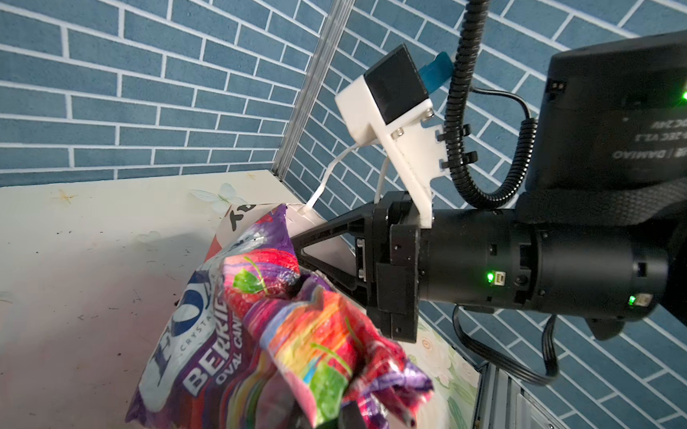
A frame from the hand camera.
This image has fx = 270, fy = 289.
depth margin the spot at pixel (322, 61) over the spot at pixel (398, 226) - 56.6 cm
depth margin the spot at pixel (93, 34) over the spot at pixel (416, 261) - 22.1 cm
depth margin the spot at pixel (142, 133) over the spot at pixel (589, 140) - 36.0 cm
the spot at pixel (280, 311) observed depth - 8.4 cm
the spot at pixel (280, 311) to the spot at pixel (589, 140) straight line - 13.8 cm
